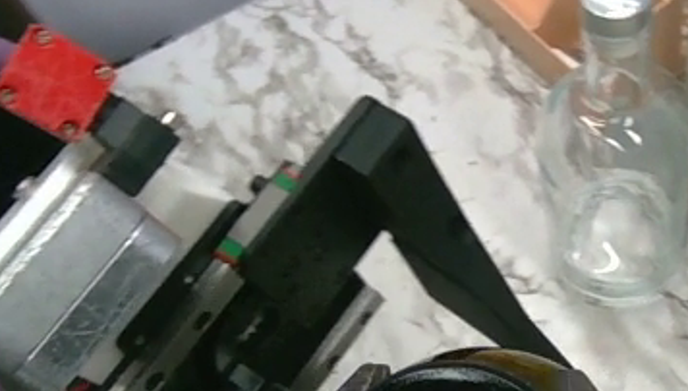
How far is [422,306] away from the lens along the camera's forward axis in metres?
0.572

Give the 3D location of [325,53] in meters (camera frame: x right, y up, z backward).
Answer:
(-0.012, 0.118, -0.734)

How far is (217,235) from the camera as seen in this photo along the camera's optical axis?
23.0cm

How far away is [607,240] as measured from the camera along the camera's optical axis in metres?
0.471

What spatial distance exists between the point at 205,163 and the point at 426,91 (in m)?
0.183

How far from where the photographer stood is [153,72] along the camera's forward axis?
77.7cm

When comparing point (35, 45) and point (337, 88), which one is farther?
point (337, 88)

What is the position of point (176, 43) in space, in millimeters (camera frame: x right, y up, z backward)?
(-140, 130, -791)

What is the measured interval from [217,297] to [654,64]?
0.879 ft

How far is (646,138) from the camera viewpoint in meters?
0.416

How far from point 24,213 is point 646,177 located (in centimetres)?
33.2

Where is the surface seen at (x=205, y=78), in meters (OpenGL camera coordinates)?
(-0.111, 0.097, -0.756)

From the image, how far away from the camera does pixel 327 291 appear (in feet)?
0.855

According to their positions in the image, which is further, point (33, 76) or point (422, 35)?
point (422, 35)

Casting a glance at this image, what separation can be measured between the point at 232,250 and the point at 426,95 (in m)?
0.469

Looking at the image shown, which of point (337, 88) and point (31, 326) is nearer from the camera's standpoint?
point (31, 326)

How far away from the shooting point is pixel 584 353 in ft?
1.703

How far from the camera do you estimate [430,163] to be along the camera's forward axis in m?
0.243

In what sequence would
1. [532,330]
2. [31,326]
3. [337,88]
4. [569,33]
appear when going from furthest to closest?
[337,88] → [569,33] → [532,330] → [31,326]

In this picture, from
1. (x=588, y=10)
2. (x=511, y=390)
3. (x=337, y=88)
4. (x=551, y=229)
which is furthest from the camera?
(x=337, y=88)

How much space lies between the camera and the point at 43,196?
0.179 meters

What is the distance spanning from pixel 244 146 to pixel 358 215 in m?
0.456

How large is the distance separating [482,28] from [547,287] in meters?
0.251
